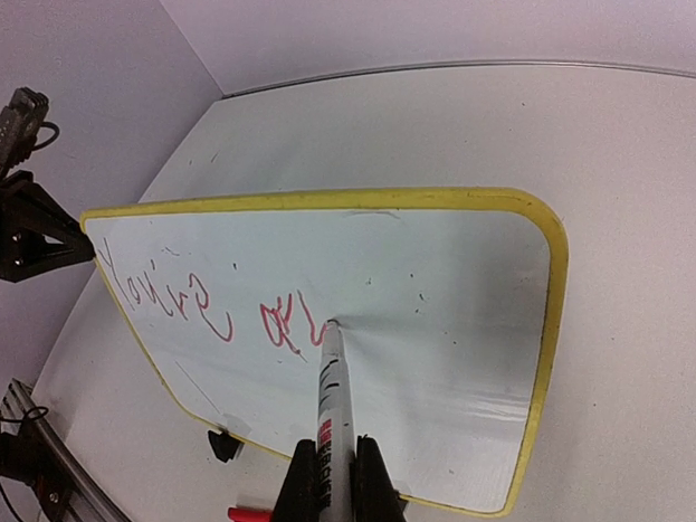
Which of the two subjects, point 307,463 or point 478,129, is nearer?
point 307,463

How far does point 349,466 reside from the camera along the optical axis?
0.269 ft

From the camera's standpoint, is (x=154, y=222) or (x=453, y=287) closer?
(x=453, y=287)

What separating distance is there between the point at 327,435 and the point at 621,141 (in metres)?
0.431

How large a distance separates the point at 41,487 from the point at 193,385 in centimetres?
34.5

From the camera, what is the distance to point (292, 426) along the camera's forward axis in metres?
0.234

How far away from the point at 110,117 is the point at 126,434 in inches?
21.59

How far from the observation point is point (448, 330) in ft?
0.441

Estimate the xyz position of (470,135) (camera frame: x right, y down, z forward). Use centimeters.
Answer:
(14.6, -14.7, 42.4)

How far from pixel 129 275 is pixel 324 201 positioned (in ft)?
0.590

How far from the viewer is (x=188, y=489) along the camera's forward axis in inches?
11.98

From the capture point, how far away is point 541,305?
11.2 centimetres

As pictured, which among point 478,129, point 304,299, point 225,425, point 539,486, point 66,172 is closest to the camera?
point 304,299

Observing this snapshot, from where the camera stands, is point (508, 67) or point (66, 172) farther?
point (66, 172)

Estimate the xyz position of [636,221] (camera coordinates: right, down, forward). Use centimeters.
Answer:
(26.6, -3.6, 28.6)

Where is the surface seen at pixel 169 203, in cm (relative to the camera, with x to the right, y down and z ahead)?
(-8.7, -2.8, 17.3)

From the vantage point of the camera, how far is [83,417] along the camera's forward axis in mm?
404

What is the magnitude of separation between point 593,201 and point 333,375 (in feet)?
1.061

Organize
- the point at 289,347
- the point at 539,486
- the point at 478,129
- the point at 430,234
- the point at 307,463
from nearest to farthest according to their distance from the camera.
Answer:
the point at 307,463 < the point at 430,234 < the point at 289,347 < the point at 539,486 < the point at 478,129

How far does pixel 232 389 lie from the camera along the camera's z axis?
244mm

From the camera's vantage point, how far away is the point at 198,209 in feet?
0.539

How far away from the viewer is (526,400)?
134 mm

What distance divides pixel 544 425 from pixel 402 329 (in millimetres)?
178
